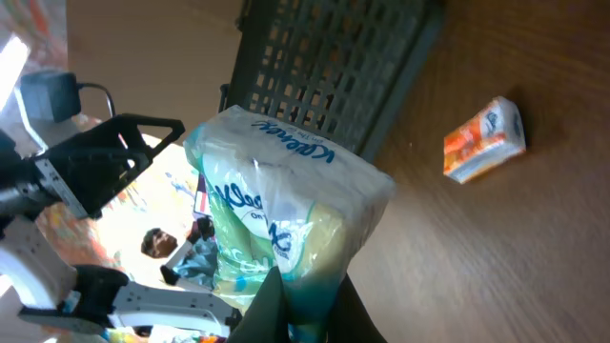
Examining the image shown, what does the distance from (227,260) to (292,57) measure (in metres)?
0.401

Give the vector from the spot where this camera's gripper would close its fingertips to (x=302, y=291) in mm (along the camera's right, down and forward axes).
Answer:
(0, -5, -19)

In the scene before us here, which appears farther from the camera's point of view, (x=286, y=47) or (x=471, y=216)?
(x=286, y=47)

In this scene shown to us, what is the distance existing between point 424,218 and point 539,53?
202 mm

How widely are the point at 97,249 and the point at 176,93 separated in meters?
2.695

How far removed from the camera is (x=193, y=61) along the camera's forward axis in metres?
0.948

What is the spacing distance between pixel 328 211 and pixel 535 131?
273 millimetres

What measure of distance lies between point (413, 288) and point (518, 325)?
0.135 m

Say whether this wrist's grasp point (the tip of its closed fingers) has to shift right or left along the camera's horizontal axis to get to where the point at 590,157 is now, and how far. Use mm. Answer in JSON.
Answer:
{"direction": "right", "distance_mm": 202}

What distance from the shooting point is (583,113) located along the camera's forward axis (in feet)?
0.745

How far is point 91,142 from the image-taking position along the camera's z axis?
0.321 meters

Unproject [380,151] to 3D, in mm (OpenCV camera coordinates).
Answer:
(139, -33, 549)

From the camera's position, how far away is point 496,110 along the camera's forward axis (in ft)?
0.915

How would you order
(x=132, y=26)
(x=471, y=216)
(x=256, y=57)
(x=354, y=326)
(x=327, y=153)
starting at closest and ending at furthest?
1. (x=354, y=326)
2. (x=327, y=153)
3. (x=471, y=216)
4. (x=256, y=57)
5. (x=132, y=26)

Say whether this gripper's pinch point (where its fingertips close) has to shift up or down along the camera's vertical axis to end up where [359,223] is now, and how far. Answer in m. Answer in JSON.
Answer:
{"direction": "up", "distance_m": 0.022}

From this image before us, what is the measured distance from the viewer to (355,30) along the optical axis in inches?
17.71

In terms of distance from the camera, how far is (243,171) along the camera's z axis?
87 millimetres

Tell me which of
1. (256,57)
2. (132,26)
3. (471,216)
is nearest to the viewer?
(471,216)

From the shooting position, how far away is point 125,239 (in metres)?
2.915

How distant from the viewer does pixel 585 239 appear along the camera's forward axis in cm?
20.2

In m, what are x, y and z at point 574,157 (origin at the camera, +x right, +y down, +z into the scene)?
(0.199, -0.009, 0.224)

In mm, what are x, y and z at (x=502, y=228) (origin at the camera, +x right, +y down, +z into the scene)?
(173, 50, 265)

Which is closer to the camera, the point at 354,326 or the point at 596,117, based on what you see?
the point at 354,326

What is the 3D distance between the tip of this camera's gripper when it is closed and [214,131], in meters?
0.054

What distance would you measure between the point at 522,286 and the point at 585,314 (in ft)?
0.140

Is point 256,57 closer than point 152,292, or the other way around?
point 256,57

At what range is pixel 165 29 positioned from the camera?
90.1 centimetres
